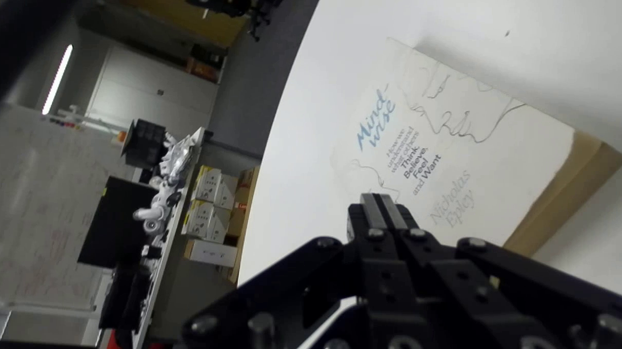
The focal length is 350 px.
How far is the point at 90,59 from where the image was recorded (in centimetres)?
561.1

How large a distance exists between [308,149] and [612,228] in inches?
15.39

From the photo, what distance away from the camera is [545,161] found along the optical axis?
197 millimetres

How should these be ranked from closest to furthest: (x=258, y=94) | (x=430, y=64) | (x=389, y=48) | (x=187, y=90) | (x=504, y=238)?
(x=504, y=238)
(x=430, y=64)
(x=389, y=48)
(x=258, y=94)
(x=187, y=90)

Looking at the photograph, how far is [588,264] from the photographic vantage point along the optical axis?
18.5 cm

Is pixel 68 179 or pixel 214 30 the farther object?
pixel 214 30

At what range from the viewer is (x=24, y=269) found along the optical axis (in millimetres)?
2361

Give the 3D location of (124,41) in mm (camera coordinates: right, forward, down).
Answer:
(-3155, 5896, -2250)

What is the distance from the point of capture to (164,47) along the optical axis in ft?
20.173

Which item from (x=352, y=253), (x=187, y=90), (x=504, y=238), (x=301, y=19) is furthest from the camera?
(x=187, y=90)

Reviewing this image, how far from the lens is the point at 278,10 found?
14.149 ft

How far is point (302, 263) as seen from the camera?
11.0cm

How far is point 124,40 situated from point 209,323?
6.987m

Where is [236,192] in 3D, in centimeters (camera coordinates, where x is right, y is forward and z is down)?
(-40.7, 190.3, 9.7)

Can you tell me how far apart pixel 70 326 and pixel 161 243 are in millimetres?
1394

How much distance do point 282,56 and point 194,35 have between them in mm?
3484

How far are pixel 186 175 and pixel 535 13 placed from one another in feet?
5.984

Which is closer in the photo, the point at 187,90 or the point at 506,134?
the point at 506,134

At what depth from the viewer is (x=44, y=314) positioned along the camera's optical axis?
252.2cm

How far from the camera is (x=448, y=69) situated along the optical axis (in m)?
0.278

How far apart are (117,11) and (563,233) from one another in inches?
280.79

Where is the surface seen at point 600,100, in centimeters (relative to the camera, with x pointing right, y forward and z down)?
(16.4, 20.1, -4.2)

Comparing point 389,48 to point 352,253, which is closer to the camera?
point 352,253
